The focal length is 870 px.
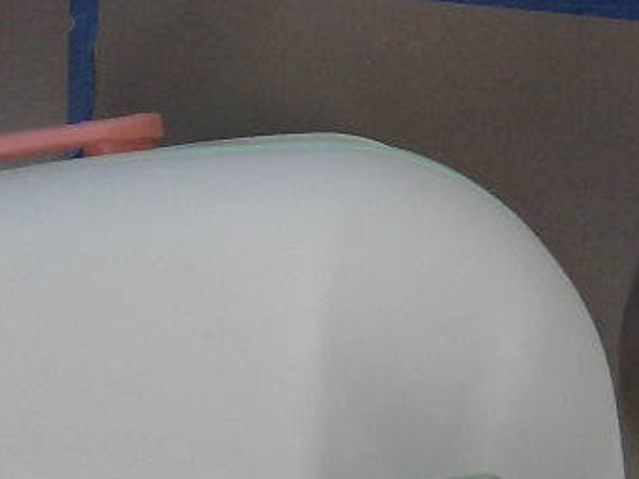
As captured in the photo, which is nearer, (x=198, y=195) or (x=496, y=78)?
(x=198, y=195)

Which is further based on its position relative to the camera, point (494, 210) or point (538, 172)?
point (538, 172)

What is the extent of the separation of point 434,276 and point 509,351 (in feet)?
0.067

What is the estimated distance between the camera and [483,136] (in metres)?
0.319

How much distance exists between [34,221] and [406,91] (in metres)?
0.186

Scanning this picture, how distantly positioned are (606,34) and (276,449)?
0.725 ft

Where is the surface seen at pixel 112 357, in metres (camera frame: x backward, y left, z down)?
(-0.156, 0.036, 0.021)

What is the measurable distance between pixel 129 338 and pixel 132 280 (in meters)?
0.010

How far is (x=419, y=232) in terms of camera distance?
0.158 meters

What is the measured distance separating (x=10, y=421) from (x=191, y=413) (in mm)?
32

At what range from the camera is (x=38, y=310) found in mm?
156

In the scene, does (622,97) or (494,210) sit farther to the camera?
(622,97)

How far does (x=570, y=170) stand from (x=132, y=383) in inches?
8.39

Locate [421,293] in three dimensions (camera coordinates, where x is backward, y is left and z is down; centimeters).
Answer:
(-15.7, -1.8, 1.0)

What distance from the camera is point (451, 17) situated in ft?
1.027

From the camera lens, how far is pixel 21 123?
1.066ft

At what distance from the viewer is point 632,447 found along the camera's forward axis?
0.338 m

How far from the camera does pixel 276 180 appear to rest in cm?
16.1

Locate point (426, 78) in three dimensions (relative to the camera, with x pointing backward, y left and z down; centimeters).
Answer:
(-31.7, -3.9, -5.8)

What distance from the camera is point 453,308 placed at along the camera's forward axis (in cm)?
15.8

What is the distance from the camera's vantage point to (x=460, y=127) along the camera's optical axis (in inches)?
12.57
